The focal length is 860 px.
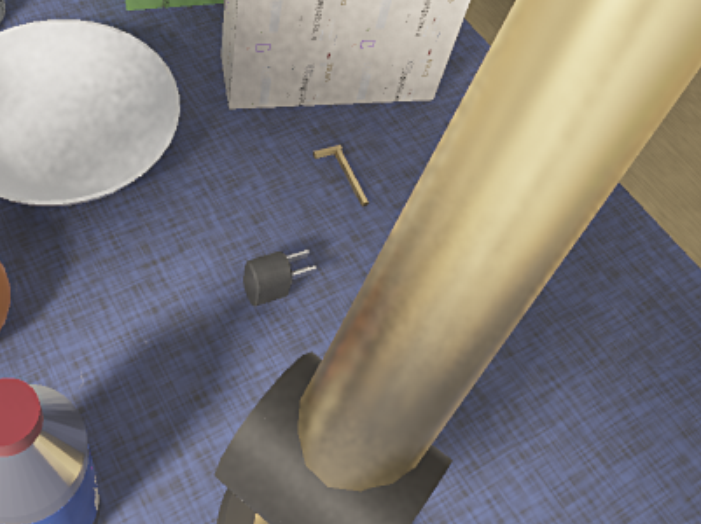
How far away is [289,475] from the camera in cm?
35.9

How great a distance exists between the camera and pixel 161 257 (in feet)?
1.902

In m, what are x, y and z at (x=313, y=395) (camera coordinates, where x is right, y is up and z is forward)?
(-0.015, -0.053, 0.351)

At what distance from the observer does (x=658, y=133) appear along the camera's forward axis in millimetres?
1776

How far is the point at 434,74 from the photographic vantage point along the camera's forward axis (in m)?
0.667

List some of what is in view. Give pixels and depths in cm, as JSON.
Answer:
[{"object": "charger", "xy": [271, 276], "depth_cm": 54.6}, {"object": "bowl", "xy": [55, 112], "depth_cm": 62.1}, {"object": "bottle", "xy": [27, 472], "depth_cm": 37.5}]

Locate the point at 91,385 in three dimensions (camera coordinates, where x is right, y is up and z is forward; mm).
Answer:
(-159, -75, 527)

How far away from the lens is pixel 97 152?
60.9cm

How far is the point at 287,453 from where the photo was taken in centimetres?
36.0

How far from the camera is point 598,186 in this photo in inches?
10.31

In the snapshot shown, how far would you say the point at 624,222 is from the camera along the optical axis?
0.664m
